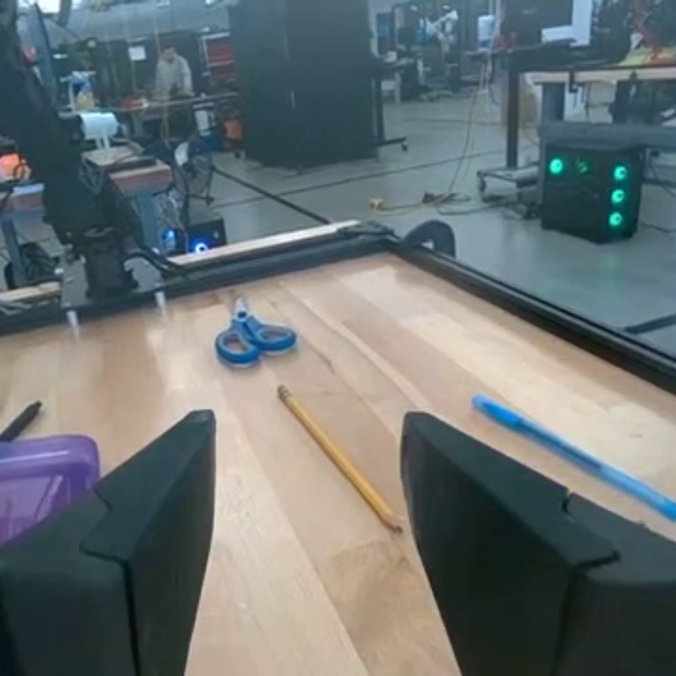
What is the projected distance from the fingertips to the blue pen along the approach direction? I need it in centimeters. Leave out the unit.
20.0
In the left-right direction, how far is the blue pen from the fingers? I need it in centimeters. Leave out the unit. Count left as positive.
-19.4
